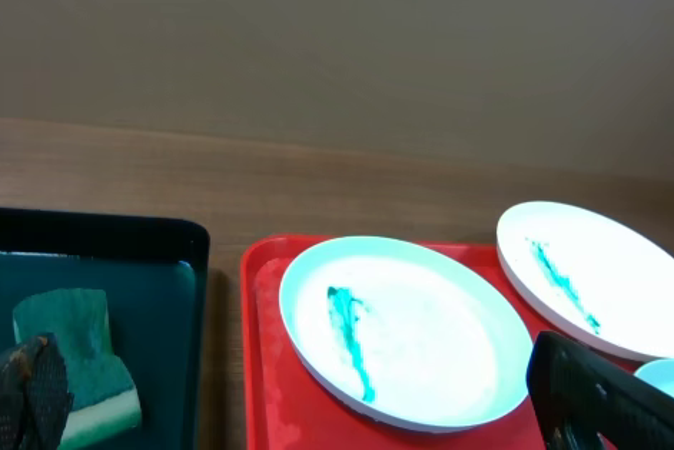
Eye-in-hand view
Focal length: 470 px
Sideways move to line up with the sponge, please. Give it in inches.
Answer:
5.4 to the left
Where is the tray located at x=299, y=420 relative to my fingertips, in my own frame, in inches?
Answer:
0.1 to the right, then 6.6 down, then 4.5 forward
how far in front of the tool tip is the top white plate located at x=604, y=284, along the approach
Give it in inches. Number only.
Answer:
10.9
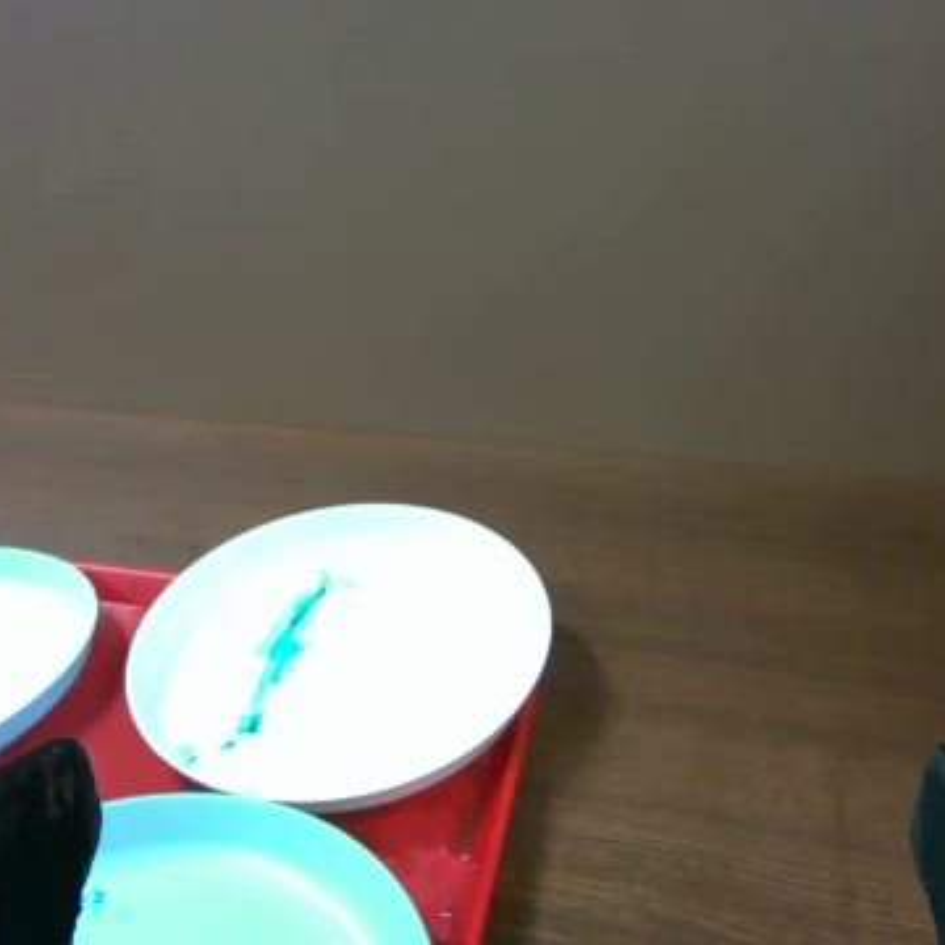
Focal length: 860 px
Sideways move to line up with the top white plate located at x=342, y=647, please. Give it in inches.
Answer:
3.0 to the left
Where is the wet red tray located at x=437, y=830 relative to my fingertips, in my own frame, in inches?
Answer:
1.0 to the left, then 7.0 down, then 6.1 forward
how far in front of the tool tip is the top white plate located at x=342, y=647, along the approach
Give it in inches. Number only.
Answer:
9.9
